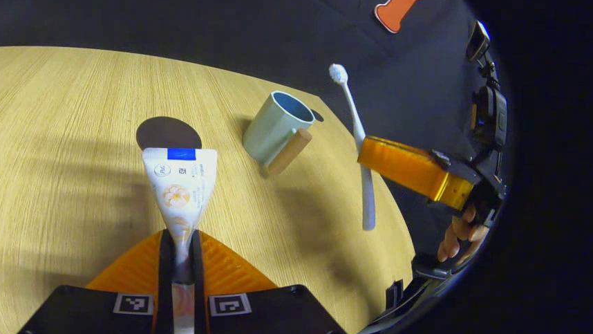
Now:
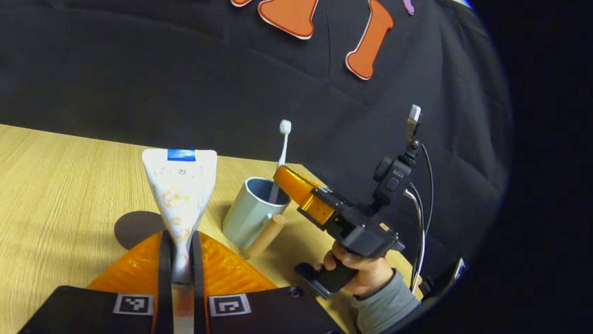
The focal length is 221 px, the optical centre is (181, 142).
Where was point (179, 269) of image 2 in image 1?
on the gripper
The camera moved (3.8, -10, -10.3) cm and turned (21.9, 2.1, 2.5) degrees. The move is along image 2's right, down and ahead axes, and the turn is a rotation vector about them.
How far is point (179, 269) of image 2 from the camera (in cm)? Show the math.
Same point in image 1: it moves with the camera, so can't triangulate
Depth ≈ 9.4 cm
